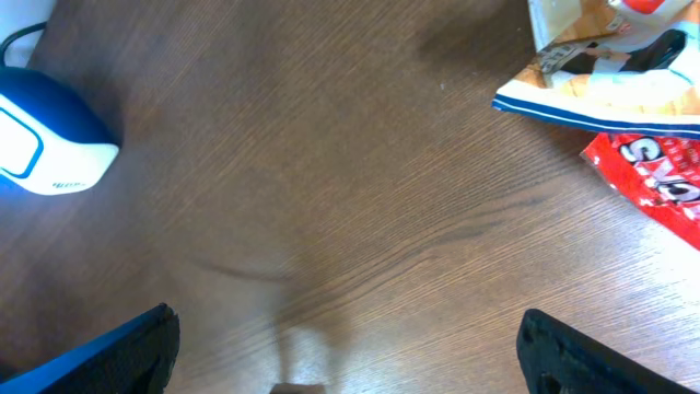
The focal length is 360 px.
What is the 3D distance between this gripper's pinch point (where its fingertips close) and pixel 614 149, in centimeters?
21.2

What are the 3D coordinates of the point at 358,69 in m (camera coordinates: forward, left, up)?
(0.283, -0.009, 0.101)

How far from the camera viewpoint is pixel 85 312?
511 mm

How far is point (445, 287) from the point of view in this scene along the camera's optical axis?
31.6cm

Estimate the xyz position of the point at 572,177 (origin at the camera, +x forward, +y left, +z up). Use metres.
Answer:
(0.257, -0.165, 0.013)

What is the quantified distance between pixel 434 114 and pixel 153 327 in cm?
24.1

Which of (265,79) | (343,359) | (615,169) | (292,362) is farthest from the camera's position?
(292,362)

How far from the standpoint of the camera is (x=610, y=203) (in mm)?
254

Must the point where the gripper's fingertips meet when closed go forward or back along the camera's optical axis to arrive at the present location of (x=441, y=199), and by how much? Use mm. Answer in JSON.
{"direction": "forward", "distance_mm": 198}

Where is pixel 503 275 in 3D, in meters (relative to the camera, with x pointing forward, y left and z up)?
(0.296, -0.131, -0.066)

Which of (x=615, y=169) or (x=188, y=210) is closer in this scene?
(x=615, y=169)

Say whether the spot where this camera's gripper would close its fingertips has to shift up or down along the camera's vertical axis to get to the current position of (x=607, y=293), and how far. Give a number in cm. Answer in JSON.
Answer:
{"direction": "down", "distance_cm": 4.1}

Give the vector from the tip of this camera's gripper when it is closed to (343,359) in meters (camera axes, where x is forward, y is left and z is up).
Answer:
(0.286, 0.003, -0.141)

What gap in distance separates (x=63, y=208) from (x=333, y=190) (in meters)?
0.378

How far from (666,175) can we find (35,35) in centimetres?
56.8

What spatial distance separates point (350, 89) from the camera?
290 millimetres

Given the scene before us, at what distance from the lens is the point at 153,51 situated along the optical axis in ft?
1.113

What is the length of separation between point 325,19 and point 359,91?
0.062 m

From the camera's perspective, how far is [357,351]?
0.372 metres

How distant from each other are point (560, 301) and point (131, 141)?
44.3 centimetres

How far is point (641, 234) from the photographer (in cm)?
25.4

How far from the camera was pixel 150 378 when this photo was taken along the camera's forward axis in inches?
3.30

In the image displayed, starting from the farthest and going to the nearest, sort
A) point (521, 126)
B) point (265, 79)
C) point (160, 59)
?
point (160, 59) > point (265, 79) > point (521, 126)

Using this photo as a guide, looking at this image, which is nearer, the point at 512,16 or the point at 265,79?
the point at 512,16

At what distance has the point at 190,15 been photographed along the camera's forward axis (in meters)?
0.315

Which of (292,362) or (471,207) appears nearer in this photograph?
(471,207)

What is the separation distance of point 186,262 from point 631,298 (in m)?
0.429
